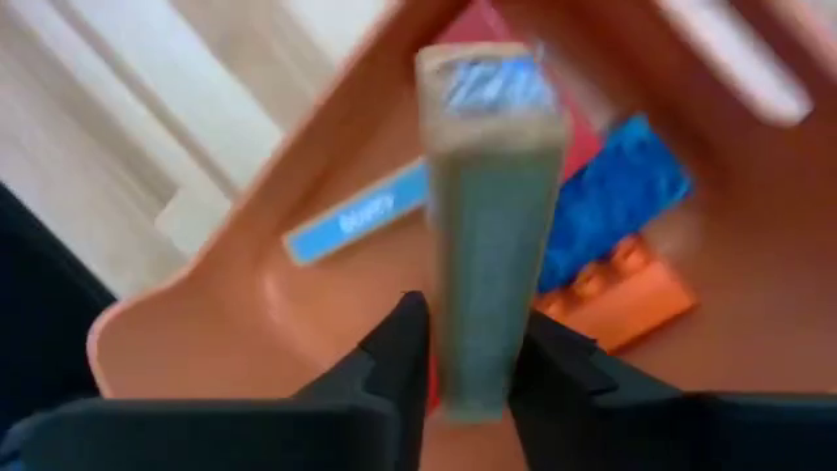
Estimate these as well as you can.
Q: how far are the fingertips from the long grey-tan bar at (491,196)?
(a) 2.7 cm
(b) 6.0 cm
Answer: (b) 6.0 cm
